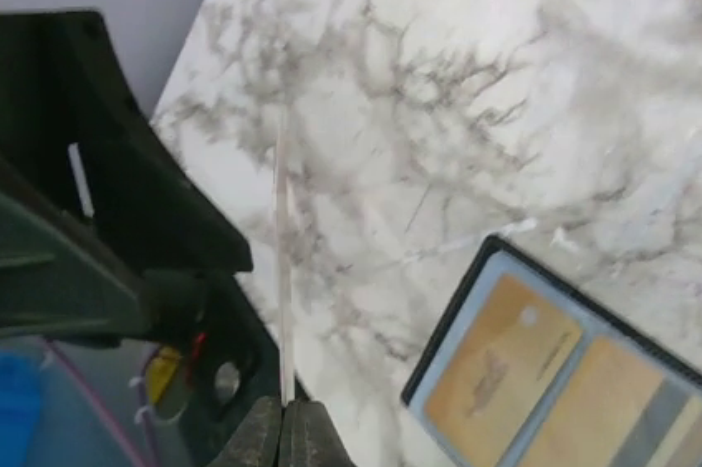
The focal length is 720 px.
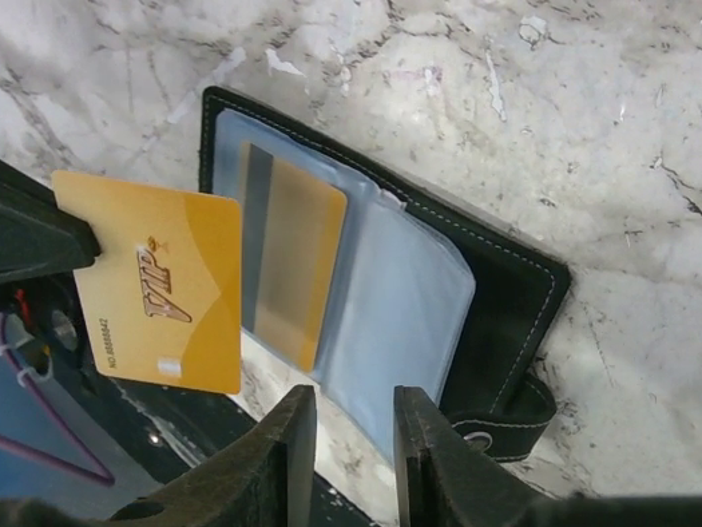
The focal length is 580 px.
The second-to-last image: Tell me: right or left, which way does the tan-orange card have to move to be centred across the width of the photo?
left

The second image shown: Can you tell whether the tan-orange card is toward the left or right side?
left

